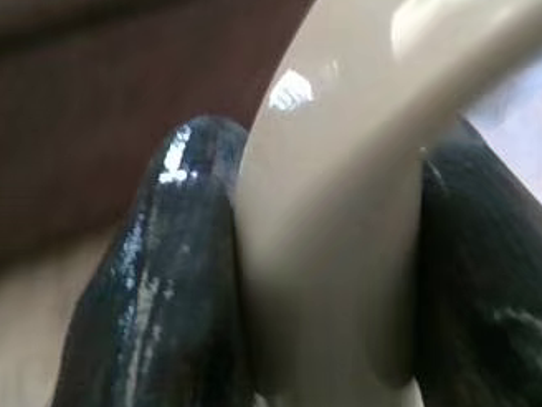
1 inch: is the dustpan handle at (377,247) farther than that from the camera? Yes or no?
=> yes
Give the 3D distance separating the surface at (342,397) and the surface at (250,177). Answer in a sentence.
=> As the crow flies, the surface at (342,397) to the surface at (250,177) is 1.0 inches.
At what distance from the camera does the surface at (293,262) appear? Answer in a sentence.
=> Looking through the camera, the surface at (293,262) is about 2.5 inches away.
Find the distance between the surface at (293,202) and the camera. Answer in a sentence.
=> In camera coordinates, the surface at (293,202) has a depth of 2.4 inches.
